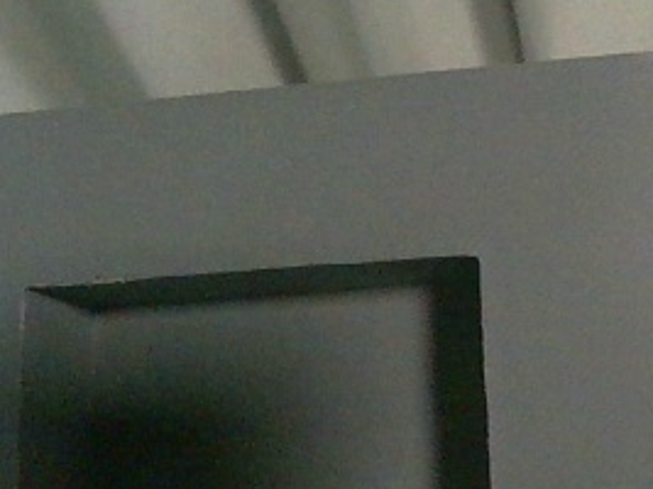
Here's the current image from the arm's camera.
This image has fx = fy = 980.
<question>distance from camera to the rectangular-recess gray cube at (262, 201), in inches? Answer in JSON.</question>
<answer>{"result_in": 4.1}</answer>
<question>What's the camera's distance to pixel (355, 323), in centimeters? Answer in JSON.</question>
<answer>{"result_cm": 11.1}</answer>
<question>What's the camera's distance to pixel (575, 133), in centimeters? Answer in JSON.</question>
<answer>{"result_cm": 9.8}</answer>
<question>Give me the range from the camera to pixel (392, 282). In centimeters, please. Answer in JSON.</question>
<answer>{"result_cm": 10.8}</answer>
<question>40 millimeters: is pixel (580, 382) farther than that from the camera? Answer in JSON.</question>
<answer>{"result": true}</answer>
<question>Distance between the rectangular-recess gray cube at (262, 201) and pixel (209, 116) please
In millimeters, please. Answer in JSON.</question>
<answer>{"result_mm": 11}</answer>
